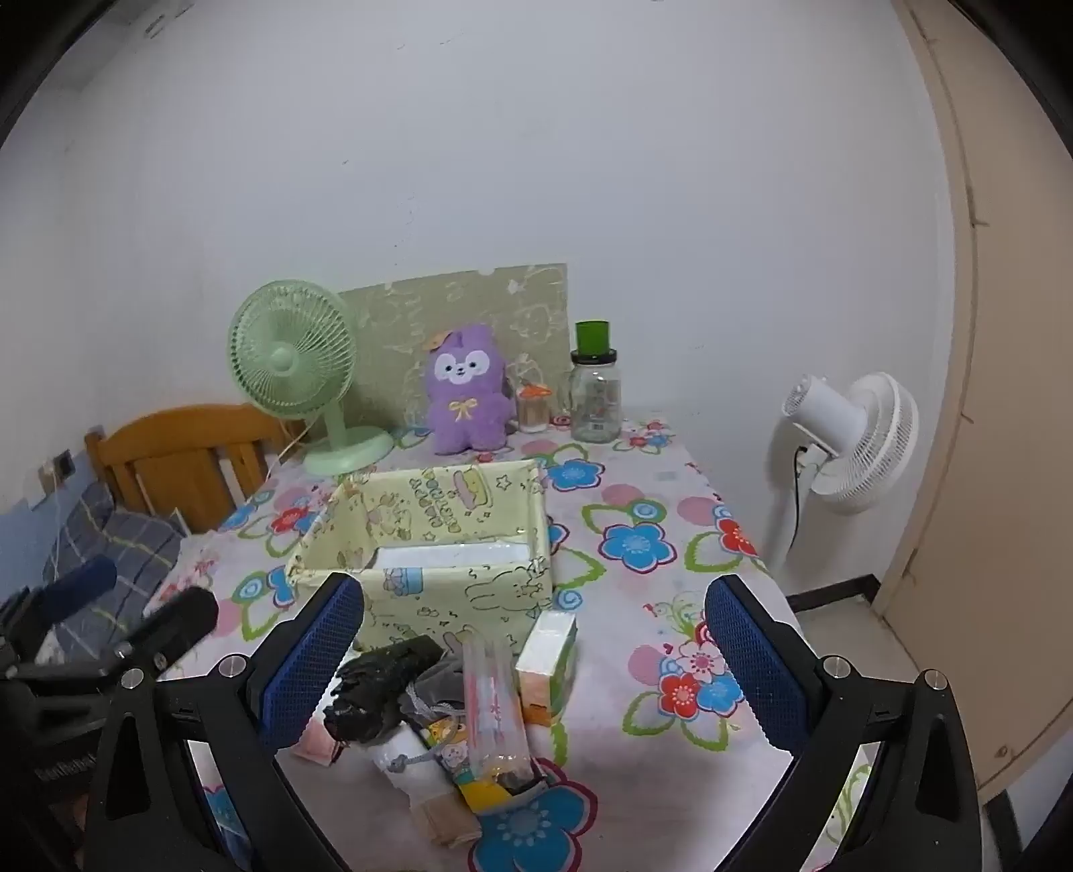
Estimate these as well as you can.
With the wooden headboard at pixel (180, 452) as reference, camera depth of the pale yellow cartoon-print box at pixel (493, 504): closer.
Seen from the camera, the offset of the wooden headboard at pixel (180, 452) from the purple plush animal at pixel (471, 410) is 80.2cm to the left, 5.9cm down and 13.0cm forward.
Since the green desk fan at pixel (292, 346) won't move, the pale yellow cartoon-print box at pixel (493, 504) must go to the left in the image to meet it.
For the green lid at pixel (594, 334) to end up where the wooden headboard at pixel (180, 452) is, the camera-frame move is 98.9cm to the left, 16.6cm down and 18.1cm forward.
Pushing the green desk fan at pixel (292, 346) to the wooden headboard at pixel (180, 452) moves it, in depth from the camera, farther
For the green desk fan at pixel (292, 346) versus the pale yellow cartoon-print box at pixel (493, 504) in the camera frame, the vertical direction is up.
